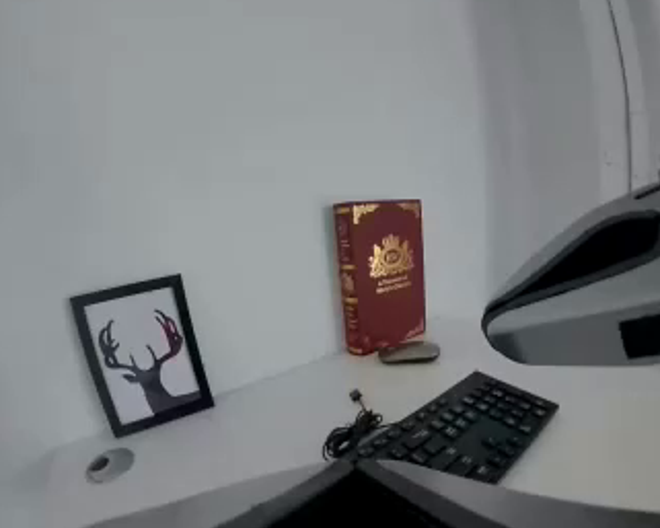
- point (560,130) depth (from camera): 809mm
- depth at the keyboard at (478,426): 278mm
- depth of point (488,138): 773mm
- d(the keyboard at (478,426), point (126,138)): 549mm
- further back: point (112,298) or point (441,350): Point (441,350)
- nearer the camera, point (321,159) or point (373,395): Point (373,395)
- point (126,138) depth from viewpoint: 364mm
